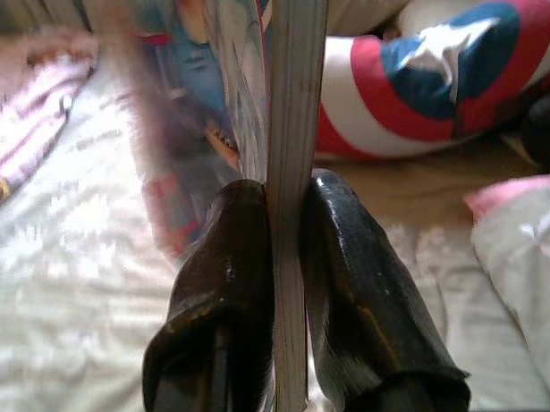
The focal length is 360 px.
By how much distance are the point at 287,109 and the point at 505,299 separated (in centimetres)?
49.1

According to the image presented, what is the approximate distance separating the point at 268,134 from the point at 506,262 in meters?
0.49

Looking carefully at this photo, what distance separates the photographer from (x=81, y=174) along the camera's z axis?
704 millimetres

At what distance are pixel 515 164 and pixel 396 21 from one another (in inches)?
24.70

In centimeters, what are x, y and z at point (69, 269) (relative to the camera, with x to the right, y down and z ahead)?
(-30.6, 9.4, 52.6)

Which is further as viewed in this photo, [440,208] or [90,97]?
[90,97]

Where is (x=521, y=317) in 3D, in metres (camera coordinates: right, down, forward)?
(0.289, 0.131, 0.422)

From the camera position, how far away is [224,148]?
6.26 inches

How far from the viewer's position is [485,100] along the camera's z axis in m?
0.60

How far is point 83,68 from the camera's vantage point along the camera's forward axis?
1024 mm

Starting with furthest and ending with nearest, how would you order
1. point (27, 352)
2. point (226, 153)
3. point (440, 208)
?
point (440, 208), point (27, 352), point (226, 153)

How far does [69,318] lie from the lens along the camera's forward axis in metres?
0.46

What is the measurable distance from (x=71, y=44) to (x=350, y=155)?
3.266 ft

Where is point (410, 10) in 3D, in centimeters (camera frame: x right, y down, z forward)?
(38.0, -55.2, 100.2)

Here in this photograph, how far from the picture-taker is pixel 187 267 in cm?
6.5

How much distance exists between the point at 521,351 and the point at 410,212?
25.3 centimetres

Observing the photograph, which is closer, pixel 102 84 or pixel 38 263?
pixel 38 263

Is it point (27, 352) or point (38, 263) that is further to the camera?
point (38, 263)

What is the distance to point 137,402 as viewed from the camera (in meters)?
0.39

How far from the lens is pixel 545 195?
0.47m

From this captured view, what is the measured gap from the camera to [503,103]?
60.5cm

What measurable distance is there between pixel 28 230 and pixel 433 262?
2.125ft

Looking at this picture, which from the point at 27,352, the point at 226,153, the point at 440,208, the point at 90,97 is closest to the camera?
the point at 226,153
